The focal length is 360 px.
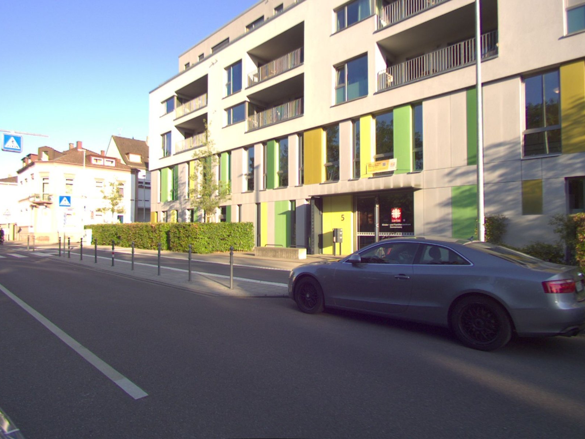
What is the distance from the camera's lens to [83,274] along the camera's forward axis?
13.3 meters

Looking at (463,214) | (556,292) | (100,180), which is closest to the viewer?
(556,292)

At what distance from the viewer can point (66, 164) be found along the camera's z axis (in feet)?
143

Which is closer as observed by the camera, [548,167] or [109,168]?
[548,167]

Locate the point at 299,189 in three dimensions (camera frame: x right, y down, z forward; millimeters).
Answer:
(393, -1624, 20542)

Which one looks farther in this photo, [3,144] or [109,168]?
[109,168]

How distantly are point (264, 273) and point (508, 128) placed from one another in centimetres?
1019

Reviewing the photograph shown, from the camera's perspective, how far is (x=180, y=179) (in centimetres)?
2940

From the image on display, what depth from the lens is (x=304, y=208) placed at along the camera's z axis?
20335 millimetres

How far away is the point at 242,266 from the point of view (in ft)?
49.7

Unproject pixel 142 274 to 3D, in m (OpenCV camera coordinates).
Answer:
(-5.41, 1.93, 12.80)

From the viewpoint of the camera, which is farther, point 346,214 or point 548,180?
point 346,214

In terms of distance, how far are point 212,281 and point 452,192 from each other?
33.0 feet

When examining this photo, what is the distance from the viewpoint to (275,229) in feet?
71.4

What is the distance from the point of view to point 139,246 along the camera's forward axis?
25.1 m

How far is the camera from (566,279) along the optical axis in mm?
4252

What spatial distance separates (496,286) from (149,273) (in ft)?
38.4

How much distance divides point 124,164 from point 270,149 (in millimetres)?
38447

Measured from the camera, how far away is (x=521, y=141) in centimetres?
1356

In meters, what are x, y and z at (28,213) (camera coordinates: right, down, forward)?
(-33.65, -0.74, 44.57)

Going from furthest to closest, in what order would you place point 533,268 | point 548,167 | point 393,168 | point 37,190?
point 37,190 → point 393,168 → point 548,167 → point 533,268

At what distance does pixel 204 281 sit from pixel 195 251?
31.6 ft

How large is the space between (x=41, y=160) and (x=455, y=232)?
4629cm
